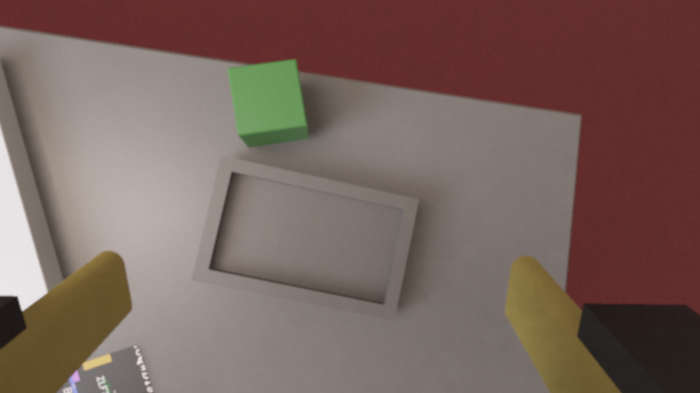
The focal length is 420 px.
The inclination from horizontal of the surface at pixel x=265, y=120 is 0 degrees.
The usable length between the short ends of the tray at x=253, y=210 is 4.0 in.
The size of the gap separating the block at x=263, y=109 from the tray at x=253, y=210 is 0.4 in.
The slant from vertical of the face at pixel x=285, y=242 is 90 degrees.
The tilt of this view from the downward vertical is 6 degrees.
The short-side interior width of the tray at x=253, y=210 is 2.2 in.
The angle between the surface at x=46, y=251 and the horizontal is 90 degrees.
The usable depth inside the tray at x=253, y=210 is 0.3 in.
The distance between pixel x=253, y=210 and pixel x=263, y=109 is 2.4 in.
